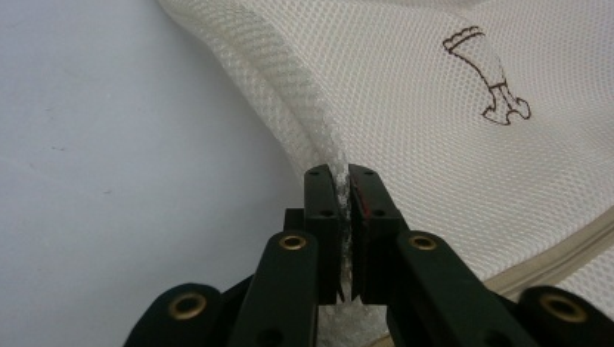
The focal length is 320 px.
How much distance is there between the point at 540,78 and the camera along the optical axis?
23.8cm

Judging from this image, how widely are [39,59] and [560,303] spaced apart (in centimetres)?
23.5

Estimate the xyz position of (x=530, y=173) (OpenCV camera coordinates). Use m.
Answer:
(0.135, 0.000, 0.192)

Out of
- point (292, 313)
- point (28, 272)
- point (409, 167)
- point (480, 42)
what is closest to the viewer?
point (292, 313)

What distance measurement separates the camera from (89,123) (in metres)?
0.156

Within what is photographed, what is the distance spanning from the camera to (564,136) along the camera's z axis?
0.706 feet

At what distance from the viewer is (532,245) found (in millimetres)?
167

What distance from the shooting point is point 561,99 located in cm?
23.5

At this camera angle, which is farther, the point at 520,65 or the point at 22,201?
the point at 520,65

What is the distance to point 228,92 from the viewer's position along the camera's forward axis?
0.185m

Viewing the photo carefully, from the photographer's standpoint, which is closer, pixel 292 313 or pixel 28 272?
pixel 292 313

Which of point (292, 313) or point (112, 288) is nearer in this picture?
point (292, 313)

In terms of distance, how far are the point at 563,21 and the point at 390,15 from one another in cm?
15.4

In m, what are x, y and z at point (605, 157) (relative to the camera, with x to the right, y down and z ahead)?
(0.197, -0.011, 0.210)

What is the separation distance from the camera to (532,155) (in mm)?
200

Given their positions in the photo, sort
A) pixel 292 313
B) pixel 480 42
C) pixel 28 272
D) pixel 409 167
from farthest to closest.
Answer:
1. pixel 480 42
2. pixel 409 167
3. pixel 28 272
4. pixel 292 313

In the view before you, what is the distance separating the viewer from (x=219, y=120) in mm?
173

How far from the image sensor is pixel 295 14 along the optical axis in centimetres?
18.9

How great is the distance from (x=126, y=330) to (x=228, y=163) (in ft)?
0.267

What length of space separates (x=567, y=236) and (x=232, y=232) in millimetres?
177

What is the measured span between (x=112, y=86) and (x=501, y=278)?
0.220 metres

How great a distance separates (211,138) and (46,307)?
0.096 metres

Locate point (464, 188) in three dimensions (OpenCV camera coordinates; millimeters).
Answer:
(89, 8, 180)
